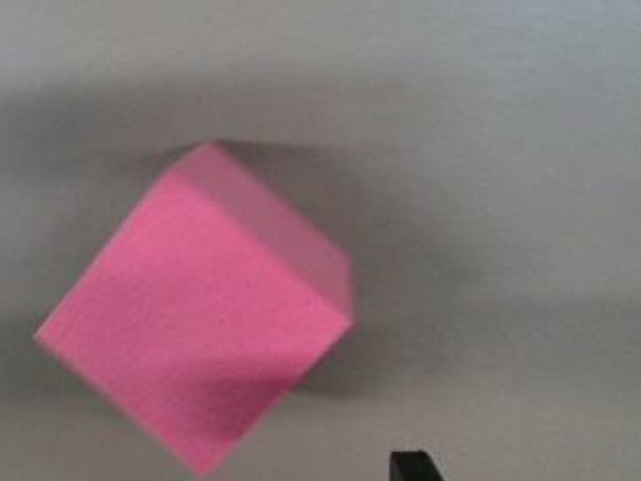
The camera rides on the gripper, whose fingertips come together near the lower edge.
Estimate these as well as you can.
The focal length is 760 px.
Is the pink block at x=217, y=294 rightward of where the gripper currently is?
yep
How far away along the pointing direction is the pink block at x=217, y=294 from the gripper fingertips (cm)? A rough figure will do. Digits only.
3
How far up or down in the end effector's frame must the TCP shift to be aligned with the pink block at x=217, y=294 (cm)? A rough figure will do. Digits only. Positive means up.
3
